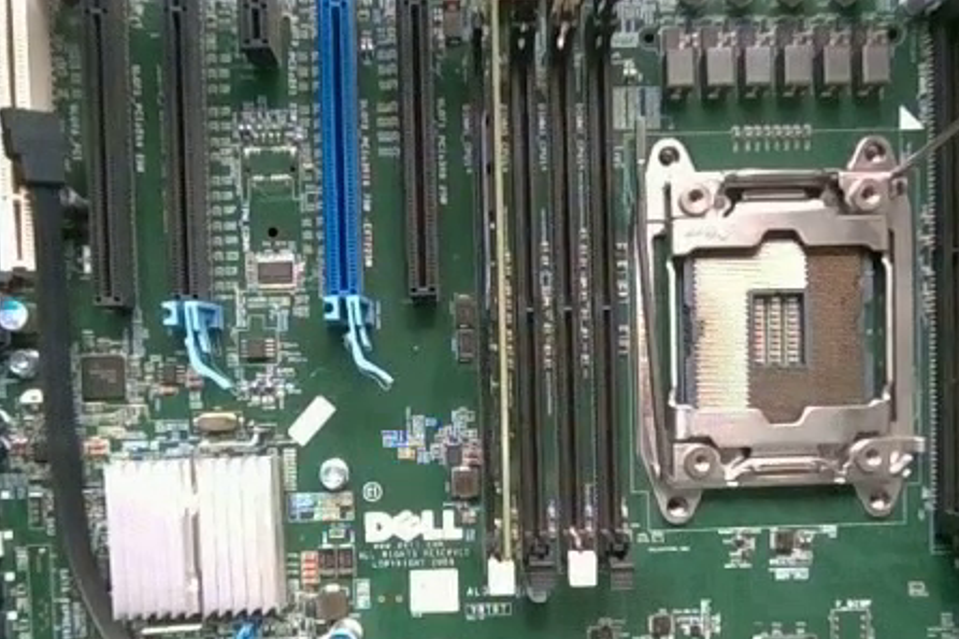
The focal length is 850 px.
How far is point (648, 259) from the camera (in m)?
0.22
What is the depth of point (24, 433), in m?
0.23
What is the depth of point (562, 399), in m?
0.23
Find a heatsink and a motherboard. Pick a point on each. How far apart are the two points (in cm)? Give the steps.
Heatsink: pixel (194, 526), depth ~ 22.4 cm
Motherboard: pixel (530, 323), depth ~ 22.6 cm
Gap across the image ~ 10.4 cm
Depth gap = 22.6 - 22.4 = 0.2 cm
Distance = sqrt(gap across the image**2 + depth gap**2) = sqrt(10.4**2 + 0.2**2) = 10.4 cm
